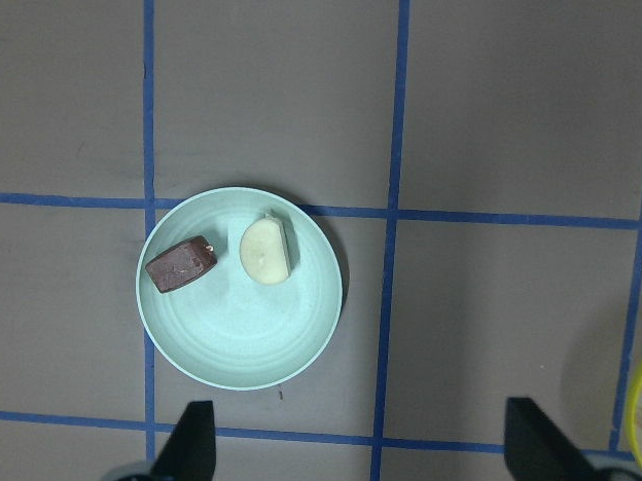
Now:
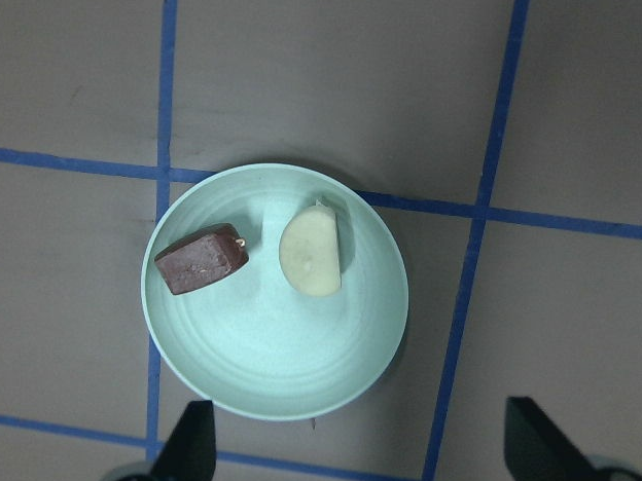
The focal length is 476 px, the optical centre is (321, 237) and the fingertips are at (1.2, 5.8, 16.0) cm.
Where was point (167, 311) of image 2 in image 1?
[157, 310]
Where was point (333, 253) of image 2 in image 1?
[280, 250]
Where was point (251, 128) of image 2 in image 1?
[214, 164]
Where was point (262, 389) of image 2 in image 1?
[237, 367]
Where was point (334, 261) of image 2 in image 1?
[282, 256]
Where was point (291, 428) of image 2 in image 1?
[262, 395]
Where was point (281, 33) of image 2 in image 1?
[231, 94]
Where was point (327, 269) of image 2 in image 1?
[276, 262]
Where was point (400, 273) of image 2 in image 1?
[334, 264]
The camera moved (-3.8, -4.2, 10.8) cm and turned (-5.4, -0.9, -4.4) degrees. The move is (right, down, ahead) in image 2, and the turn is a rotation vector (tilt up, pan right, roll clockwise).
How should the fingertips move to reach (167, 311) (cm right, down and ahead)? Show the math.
Match in image 1: (157, 310)
Lens distortion: small
With the camera's turn undone = (157, 310) rotated by (5.4, 0.9, 4.4) degrees = (163, 252)
Parallax in y = 252 − 311 = -59 px
Pixels from centre = 252 − 237 = 15 px
Depth = (focal length × move down − pixels from centre × move ahead) ÷ parallax = (476 × (-4.2) − 15 × 10.8) ÷ (-59) = (-1999.2 − 162) ÷ (-59) = -2161.2 ÷ (-59) = 36.6 cm
Right of the camera = (x − centre x) × depth ÷ focal length = (167 − 321) × 36.6 ÷ 476 = -11.8 cm
Down from the camera = (y − centre y) × depth ÷ focal length = (311 − 237) × 36.6 ÷ 476 = 5.7 cm
From the fingertips = (right, down, depth) − fingertips = (-11.8, 5.7, 36.6) − (1.2, 5.8, 16.0) = (-13.0, -0.1, 20.6) cm
Between the fingers? no
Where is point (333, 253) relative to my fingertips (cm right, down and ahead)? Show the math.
Match in image 1: (280, 250)
Lens distortion: small
With the camera's turn undone = (280, 250) rotated by (5.4, 0.9, 4.4) degrees = (288, 202)
Parallax in y = 202 − 253 = -51 px
Pixels from centre = 202 − 237 = -35 px
Depth = (focal length × move down − pixels from centre × move ahead) ÷ parallax = (476 × (-4.2) − (-35) × 10.8) ÷ (-51) = (-1999.2 − (-378)) ÷ (-51) = -1621.2 ÷ (-51) = 31.8 cm
Right of the camera = (x − centre x) × depth ÷ focal length = (333 − 321) × 31.8 ÷ 476 = 0.8 cm
Down from the camera = (y − centre y) × depth ÷ focal length = (253 − 237) × 31.8 ÷ 476 = 1.1 cm
From the fingertips = (right, down, depth) − fingertips = (0.8, 1.1, 31.8) − (1.2, 5.8, 16.0) = (-0.4, -4.7, 15.8) cm
Between the fingers? no
